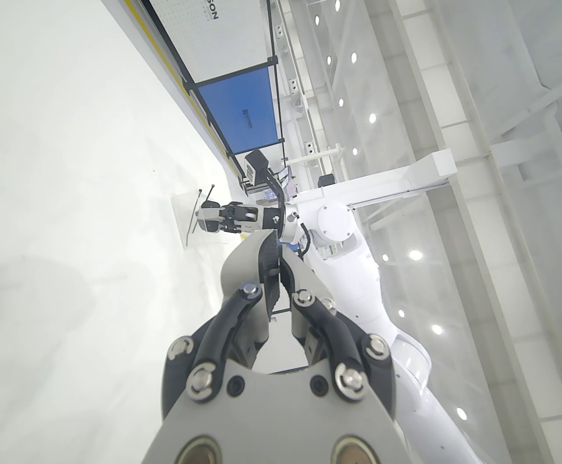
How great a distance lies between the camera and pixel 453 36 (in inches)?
89.97

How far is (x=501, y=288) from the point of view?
225.8 cm

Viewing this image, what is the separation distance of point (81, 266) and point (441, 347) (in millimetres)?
4725

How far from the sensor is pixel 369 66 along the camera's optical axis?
3513 mm

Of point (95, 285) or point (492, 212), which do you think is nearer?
point (95, 285)

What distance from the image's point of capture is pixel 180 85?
78.33 inches

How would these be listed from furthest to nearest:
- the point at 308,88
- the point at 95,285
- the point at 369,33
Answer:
the point at 308,88 > the point at 369,33 > the point at 95,285

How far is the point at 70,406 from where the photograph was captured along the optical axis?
0.13m

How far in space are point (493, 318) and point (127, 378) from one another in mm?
3878

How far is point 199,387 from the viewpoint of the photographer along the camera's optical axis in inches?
2.34

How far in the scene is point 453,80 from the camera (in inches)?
97.23

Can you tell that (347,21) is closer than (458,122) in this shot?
No

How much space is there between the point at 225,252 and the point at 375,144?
4322mm

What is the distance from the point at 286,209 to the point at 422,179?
318.0 centimetres

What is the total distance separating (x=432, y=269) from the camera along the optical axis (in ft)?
10.81

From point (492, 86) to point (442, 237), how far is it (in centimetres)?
190.5

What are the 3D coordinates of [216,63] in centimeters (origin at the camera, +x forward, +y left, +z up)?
(188.4, 57.9, 175.8)

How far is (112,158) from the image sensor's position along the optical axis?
22.7 centimetres

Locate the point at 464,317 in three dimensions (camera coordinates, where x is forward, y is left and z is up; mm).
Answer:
(2892, -2782, -1053)

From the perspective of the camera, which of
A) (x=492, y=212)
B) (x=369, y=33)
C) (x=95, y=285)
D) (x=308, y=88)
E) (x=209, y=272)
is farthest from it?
(x=308, y=88)

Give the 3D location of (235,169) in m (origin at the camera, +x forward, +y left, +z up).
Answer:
(3.504, 0.736, 1.350)

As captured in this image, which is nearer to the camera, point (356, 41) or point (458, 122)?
point (458, 122)

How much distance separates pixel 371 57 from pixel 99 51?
15.811 ft
